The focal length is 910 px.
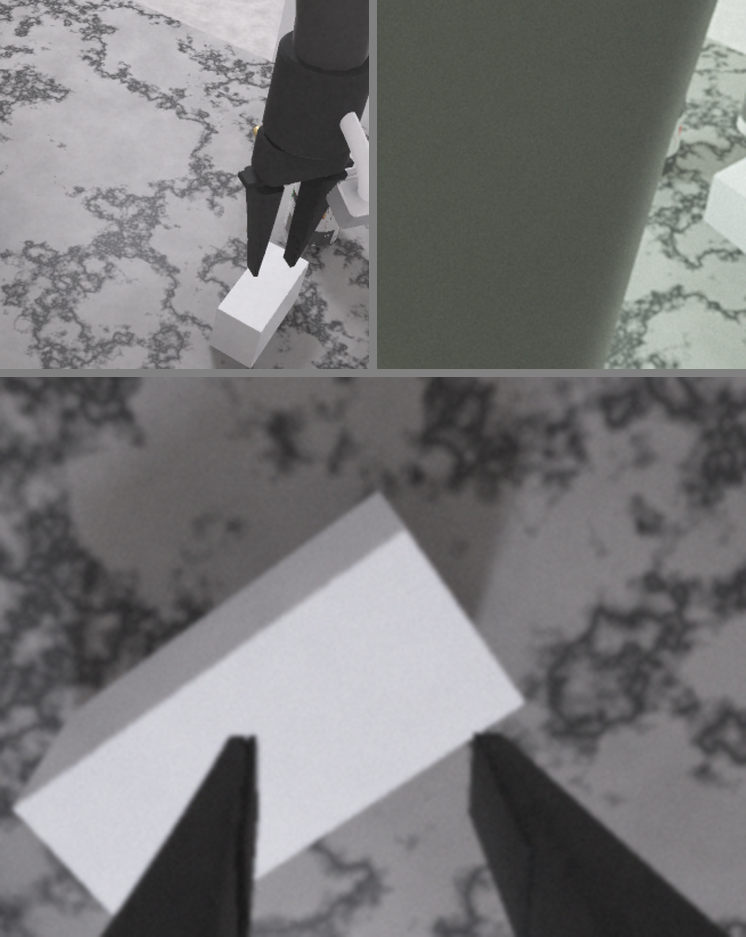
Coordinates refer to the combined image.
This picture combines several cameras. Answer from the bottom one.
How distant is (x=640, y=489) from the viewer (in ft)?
0.844

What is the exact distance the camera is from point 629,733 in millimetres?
279

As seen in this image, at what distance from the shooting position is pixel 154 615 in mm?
255

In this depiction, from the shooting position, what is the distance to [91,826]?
0.206 m

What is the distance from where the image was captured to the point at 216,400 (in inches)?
9.44

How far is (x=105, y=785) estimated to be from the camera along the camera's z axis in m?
0.203

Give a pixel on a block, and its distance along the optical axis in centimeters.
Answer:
(285, 671), 19.9 centimeters
